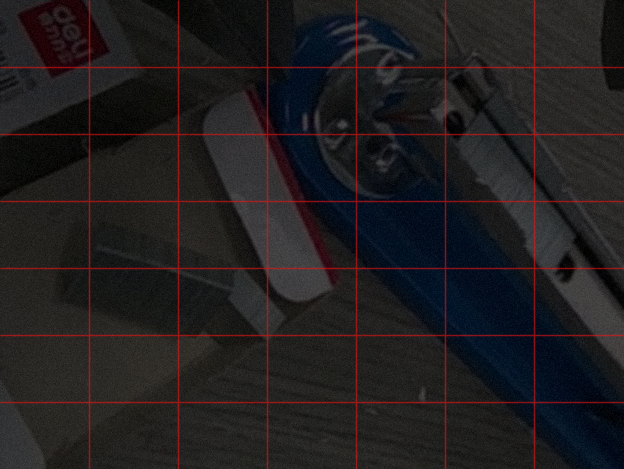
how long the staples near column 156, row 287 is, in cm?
2.4cm.
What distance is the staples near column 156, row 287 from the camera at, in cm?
13.7cm.
